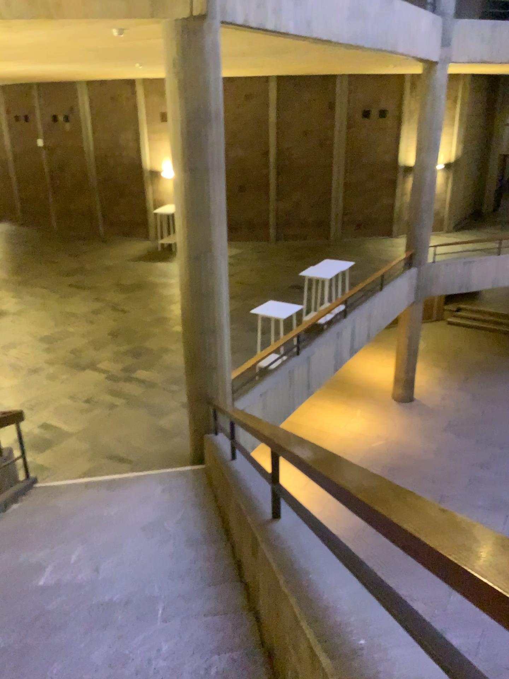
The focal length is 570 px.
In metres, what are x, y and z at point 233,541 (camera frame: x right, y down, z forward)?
(-0.11, 1.15, 3.13)

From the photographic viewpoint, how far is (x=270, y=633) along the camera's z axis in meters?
1.99

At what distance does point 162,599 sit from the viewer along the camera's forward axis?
286 centimetres

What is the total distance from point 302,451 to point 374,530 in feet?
1.74

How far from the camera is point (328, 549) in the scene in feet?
5.35

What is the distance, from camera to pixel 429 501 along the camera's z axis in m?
1.06

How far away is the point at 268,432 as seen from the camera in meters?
2.03

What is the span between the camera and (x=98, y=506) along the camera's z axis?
4.77 metres

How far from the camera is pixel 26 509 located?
484 centimetres

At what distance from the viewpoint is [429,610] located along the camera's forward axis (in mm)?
1036

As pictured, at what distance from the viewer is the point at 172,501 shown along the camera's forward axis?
4715 millimetres

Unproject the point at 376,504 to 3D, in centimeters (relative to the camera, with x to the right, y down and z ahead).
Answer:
(24, 33, 110)

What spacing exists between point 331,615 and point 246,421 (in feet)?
3.80

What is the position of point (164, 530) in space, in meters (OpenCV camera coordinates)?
(-0.62, 1.38, 3.95)

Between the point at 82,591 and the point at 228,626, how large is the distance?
40.7 inches
